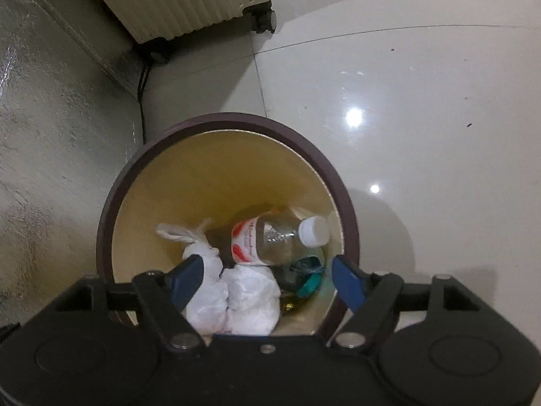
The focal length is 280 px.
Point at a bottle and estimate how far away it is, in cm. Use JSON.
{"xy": [275, 237], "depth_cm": 31.3}
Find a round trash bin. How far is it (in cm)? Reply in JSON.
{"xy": [214, 165], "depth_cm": 31.0}
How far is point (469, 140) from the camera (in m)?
0.447
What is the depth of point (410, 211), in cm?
44.1
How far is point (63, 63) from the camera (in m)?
0.331
